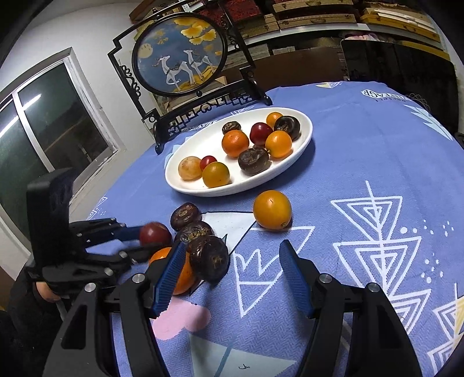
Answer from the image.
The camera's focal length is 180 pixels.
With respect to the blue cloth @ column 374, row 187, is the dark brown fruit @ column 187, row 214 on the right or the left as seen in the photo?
left
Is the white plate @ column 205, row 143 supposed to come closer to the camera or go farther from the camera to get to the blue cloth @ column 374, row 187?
closer
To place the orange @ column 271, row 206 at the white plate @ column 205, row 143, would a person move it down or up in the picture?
up
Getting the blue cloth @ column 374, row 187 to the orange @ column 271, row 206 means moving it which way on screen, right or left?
left
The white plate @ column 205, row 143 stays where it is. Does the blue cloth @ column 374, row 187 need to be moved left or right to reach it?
left
